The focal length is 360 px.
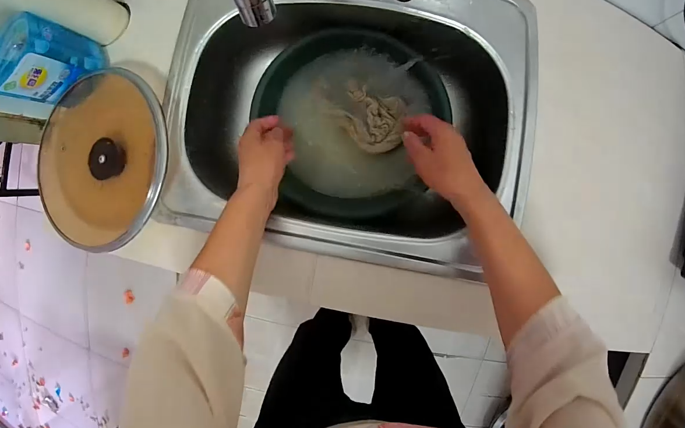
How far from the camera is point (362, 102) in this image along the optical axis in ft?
1.797

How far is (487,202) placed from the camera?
343mm

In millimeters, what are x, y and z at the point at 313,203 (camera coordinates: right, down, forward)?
(-43, -15, 524)

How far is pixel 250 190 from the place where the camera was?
0.366 metres

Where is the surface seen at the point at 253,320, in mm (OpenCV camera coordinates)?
(-283, 341, 1085)

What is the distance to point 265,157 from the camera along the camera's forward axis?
1.270 ft

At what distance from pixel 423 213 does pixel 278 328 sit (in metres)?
0.753

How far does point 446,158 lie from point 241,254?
0.768 ft

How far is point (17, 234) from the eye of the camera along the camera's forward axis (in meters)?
1.371

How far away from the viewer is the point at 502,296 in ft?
1.038

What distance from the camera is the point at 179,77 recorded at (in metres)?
0.435

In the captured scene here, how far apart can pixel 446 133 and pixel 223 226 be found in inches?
10.45

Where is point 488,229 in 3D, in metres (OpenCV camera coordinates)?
(0.145, 0.014, 0.334)

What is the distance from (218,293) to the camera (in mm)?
297

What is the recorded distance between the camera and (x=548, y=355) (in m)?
0.259
